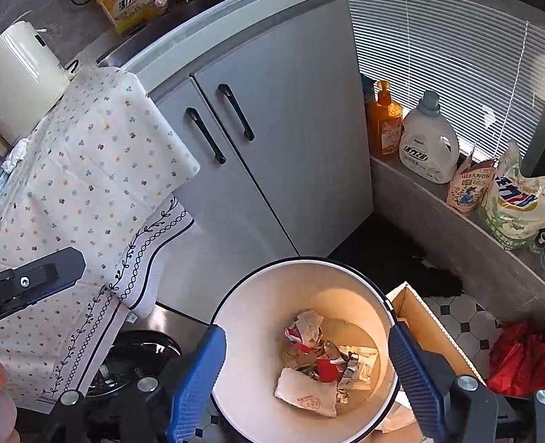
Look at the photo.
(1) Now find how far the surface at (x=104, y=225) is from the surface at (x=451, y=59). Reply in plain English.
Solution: The direct distance between the surface at (x=451, y=59) and the surface at (x=104, y=225) works out to 73.3cm.
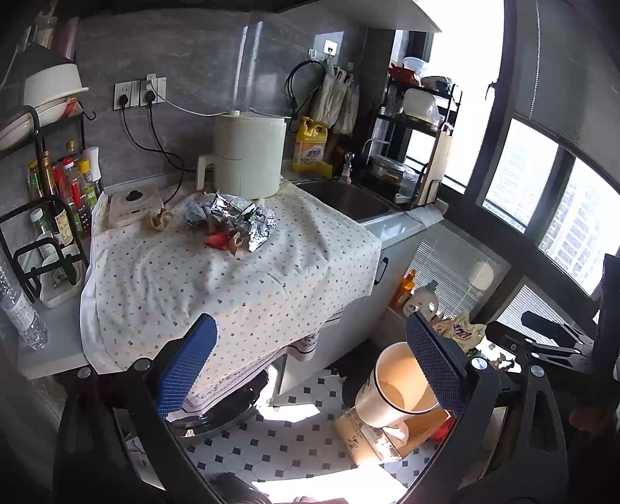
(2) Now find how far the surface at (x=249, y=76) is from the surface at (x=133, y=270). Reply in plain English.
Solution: The direct distance between the surface at (x=133, y=270) and the surface at (x=249, y=76) works out to 73.3cm.
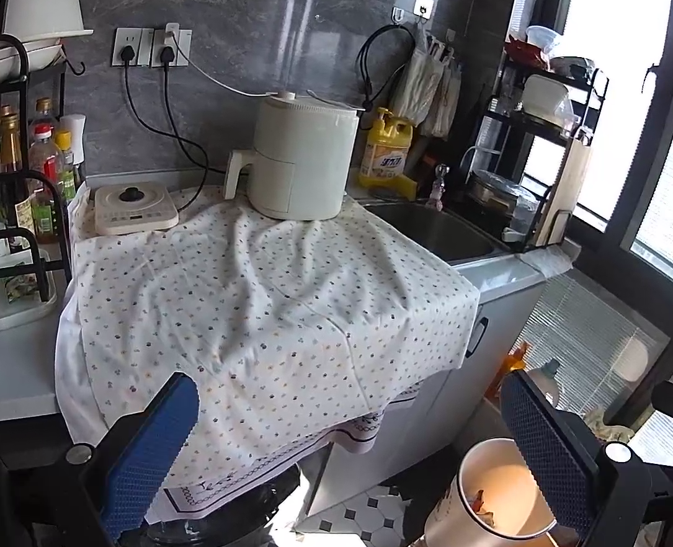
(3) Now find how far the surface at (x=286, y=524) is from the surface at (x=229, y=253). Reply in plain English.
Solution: The direct distance between the surface at (x=229, y=253) and the surface at (x=286, y=524) works out to 92.4cm.
